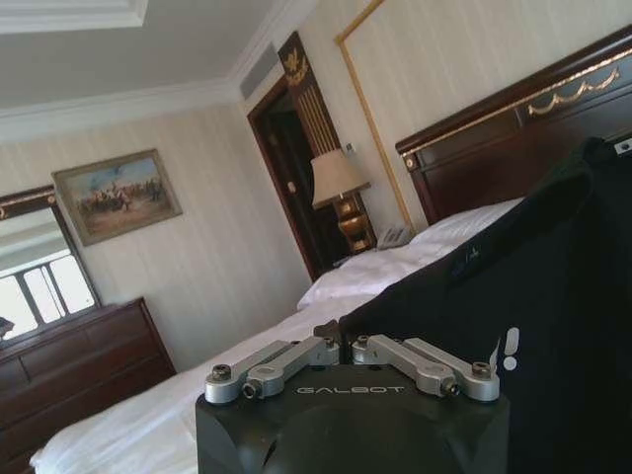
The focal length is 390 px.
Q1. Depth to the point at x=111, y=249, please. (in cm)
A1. 304 centimeters

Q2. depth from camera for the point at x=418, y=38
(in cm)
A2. 207 centimeters

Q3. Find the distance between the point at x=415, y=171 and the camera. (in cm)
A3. 231 centimeters

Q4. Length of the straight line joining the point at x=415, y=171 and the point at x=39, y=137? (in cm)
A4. 275 centimeters

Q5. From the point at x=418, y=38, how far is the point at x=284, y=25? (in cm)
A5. 123 centimeters

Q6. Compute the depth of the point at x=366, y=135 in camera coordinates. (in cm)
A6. 261 centimeters

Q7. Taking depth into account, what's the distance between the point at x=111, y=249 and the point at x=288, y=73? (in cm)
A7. 195 centimeters

